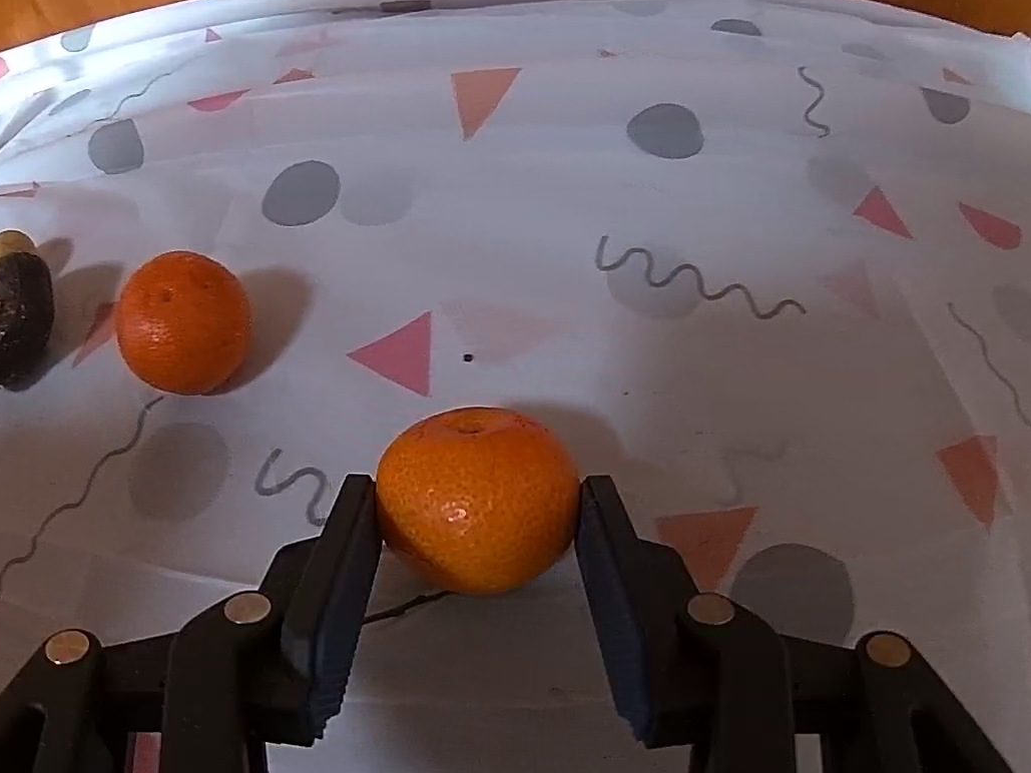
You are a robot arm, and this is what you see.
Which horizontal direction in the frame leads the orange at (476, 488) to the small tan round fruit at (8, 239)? Left
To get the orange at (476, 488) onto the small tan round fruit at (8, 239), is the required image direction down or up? Up
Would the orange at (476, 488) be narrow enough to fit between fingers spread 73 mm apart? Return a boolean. True
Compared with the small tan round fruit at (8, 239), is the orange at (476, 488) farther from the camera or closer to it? Closer
